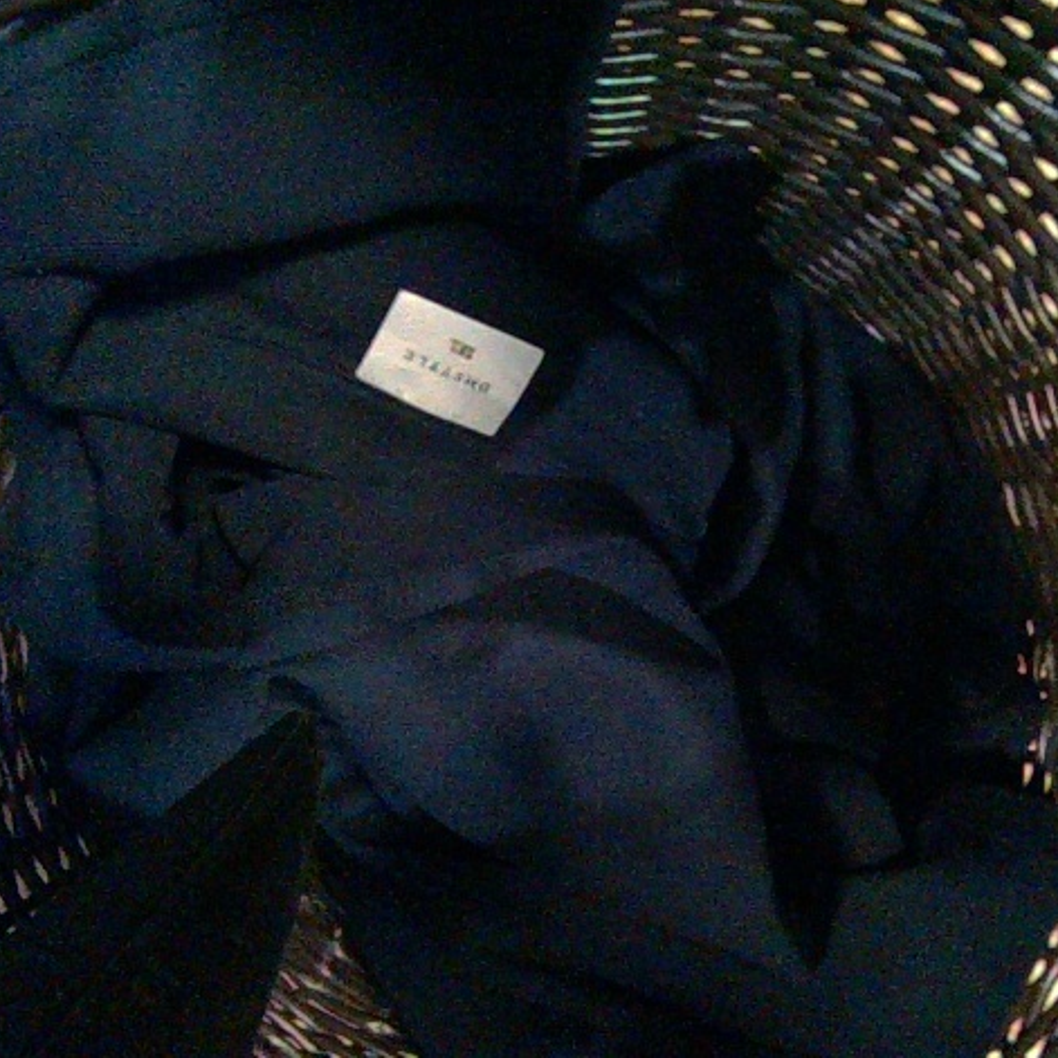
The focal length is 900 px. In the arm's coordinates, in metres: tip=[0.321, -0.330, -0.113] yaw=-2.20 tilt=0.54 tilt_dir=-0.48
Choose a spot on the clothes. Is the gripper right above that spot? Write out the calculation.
Clothes: pixel (540, 657)
Going straight down, the gripper lands at: (659, 631)
Gap right in the image ≈ -0.027 m
Gap up in the image ≈ -0.005 m
Image right, in the arm's axes = (cos(yaw), sin(yaw)) = (cos(-2.20), sin(-2.20)) = (-0.589, -0.808)
Image up, in the arm's axes = (-sin(yaw), cos(yaw)) = (0.808, -0.589)
Move = gap right × image right + gap up × image up = -0.027 × (-0.589, -0.808) + (-0.005) × (0.808, -0.589) = (0.012, 0.025) m
Goal = tip + move = (0.321, -0.330) + (0.012, 0.025) = (0.333, -0.305) m
Distance to move = √(0.012² + 0.025²) = 0.028 m
Lined up (within 0.02 m)? 0.028 ≥ 0.02, so no
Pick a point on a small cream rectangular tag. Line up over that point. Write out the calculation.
Small cream rectangular tag: pixel (450, 360)
Going straight down, the gripper lands at: (659, 631)
Gap right in the image ≈ -0.050 m
Gap up in the image ≈ 0.063 m
Image right, in the arm's axes = (cos(yaw), sin(yaw)) = (cos(-2.20), sin(-2.20)) = (-0.589, -0.808)
Image up, in the arm's axes = (-sin(yaw), cos(yaw)) = (0.808, -0.589)
Move = gap right × image right + gap up × image up = -0.050 × (-0.589, -0.808) + 0.063 × (0.808, -0.589) = (0.080, 0.003) m
Goal = tip + move = (0.321, -0.330) + (0.080, 0.003) = (0.401, -0.327) m
Distance to move = √(0.080² + 0.003²) = 0.080 m
Lined up already (within 0.02 m)? 0.080 ≥ 0.02, so no
